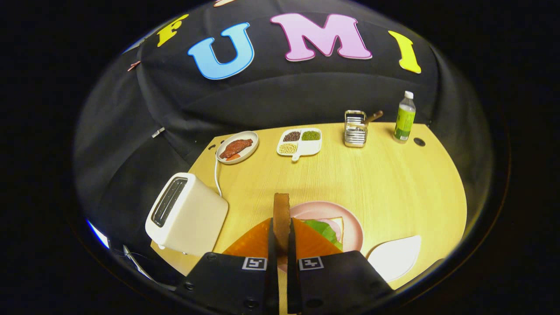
Input: Estimate depth: pixel (x=325, y=253).
Output: 0.077 meters
Input: Estimate depth: the bottom bread at pixel (x=338, y=224).
Output: 0.250 meters
Input: Estimate depth: the desk at pixel (x=393, y=175).
Output: 0.309 meters
Input: Estimate depth: pixel (x=361, y=208).
Output: 0.283 meters
Input: Estimate depth: pixel (x=268, y=141).
Output: 0.567 meters
Input: Estimate depth: pixel (x=216, y=113).
Output: 0.651 meters
Input: Camera-wise, pixel (x=274, y=173) or pixel (x=186, y=186), which is closer?
Output: pixel (x=186, y=186)
